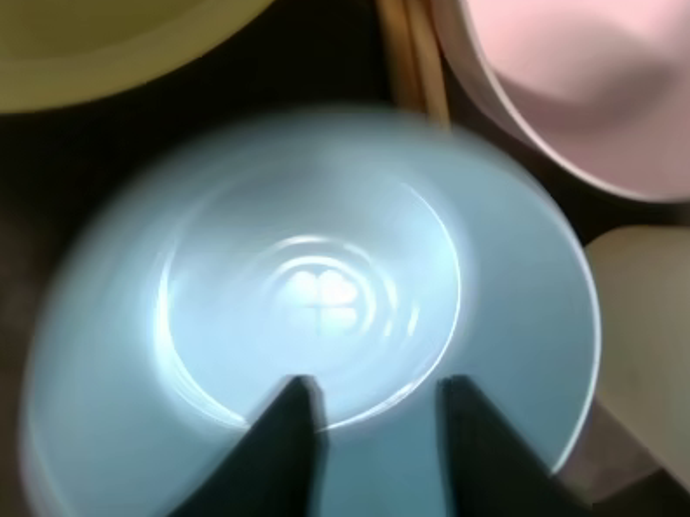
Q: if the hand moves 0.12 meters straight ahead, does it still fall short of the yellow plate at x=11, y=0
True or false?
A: false
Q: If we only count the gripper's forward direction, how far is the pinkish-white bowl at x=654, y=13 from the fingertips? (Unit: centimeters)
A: about 11.7 centimeters
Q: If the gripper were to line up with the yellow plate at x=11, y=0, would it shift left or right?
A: left
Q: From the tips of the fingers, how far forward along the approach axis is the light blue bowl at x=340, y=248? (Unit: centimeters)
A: about 5.7 centimeters
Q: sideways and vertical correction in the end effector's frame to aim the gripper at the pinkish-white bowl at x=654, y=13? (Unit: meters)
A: 0.090 meters right, then 0.048 meters up
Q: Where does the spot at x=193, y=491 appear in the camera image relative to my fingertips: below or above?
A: below
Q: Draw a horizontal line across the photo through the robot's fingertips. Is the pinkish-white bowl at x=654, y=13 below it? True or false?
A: false
